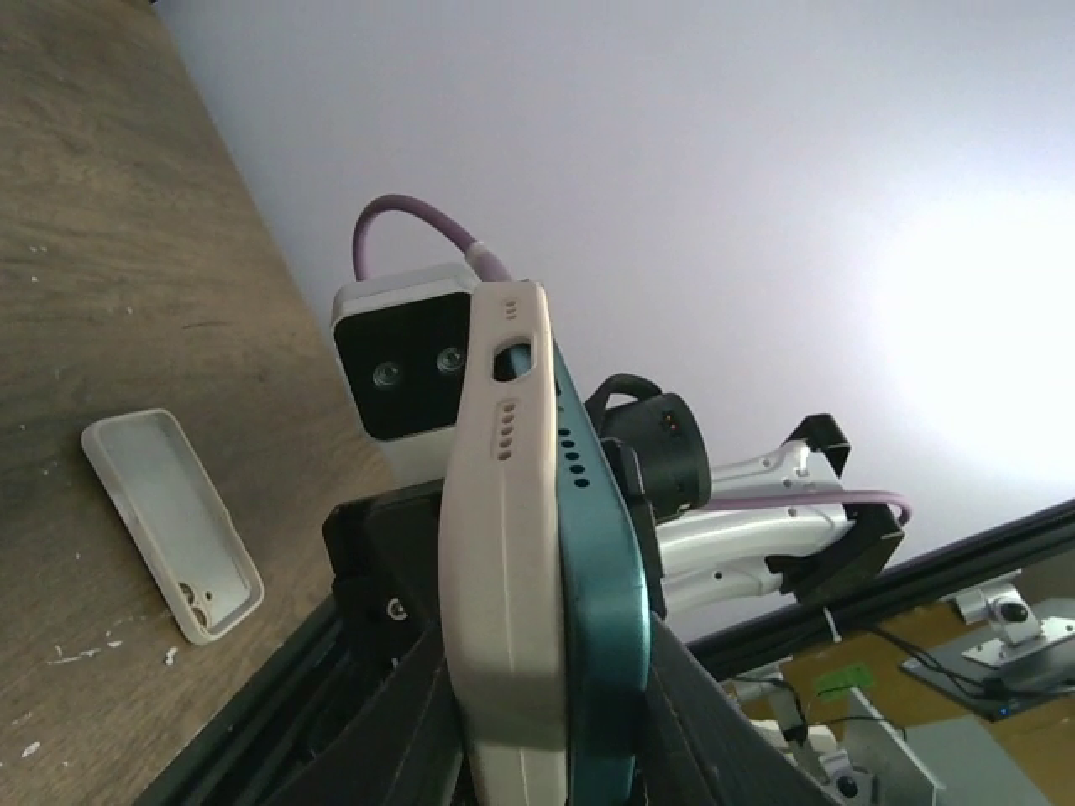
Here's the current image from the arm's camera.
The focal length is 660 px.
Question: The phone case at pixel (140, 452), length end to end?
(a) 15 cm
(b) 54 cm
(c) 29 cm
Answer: (a)

